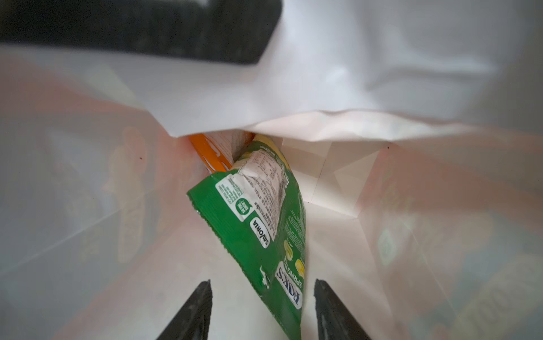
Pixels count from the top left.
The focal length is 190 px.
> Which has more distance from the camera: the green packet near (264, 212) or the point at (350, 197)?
the point at (350, 197)
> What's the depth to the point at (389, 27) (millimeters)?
42 millimeters
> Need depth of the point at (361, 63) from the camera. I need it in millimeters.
49 millimeters
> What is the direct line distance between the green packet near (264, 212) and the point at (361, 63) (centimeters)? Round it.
10 centimeters
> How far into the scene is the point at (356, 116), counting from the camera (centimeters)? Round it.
6 centimeters
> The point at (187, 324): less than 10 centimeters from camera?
yes
